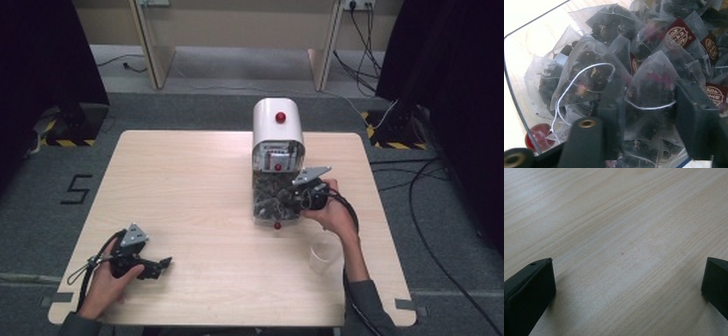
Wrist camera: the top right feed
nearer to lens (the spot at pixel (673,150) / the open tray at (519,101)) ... The spot at pixel (673,150).
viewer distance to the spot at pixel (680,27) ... 12.2 centimetres.
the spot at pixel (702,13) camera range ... 13.0 centimetres.
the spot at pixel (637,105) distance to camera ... 8.3 centimetres.
